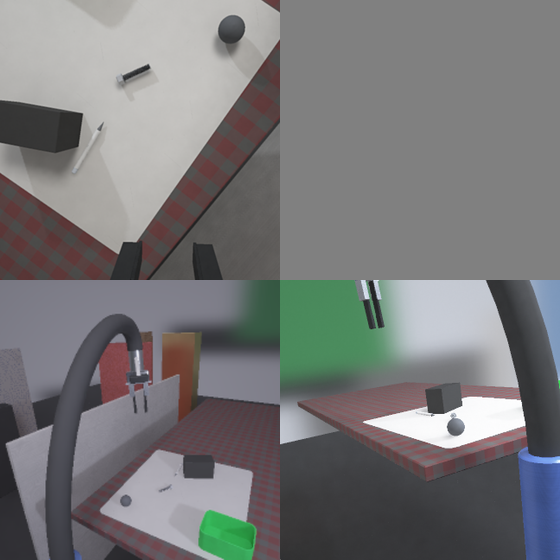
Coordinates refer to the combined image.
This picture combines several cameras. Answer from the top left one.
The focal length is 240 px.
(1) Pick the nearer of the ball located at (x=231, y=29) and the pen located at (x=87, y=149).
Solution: The ball.
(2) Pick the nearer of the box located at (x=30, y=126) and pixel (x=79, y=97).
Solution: The box located at (x=30, y=126).
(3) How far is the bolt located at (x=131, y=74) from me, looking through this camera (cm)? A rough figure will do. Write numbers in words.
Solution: Thirty-nine centimetres.
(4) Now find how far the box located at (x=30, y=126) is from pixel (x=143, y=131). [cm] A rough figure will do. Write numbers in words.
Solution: Seventeen centimetres.
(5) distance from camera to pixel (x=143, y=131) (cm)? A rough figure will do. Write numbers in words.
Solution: Forty-one centimetres.
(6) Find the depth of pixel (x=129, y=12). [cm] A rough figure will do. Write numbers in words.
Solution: Thirty-nine centimetres.
